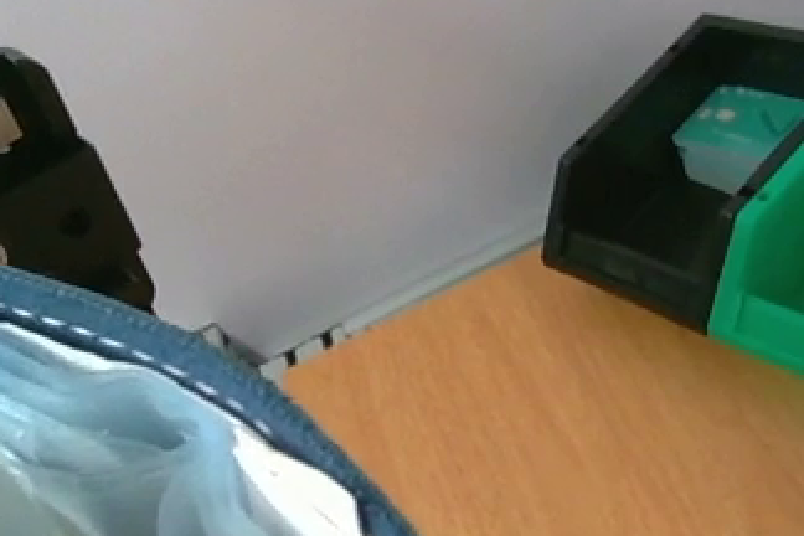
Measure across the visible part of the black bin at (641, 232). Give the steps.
Actual span ≈ 18.7 cm
Opposite edges: (607, 286), (772, 26)
Apparent span = √((772 − 607)² + (286 − 26)²) = 308 px
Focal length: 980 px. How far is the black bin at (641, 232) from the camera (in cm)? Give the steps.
Depth = focal length × actual span / apparent span = 980 × 18.7 / 308 = 59.5 cm
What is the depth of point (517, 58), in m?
0.643
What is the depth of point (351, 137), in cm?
65.8
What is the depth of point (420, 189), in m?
0.694
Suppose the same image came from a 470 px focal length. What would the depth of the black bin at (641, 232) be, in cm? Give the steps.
Depth = focal length × actual span / apparent span = 470 × 18.7 / 308 = 28.5 cm
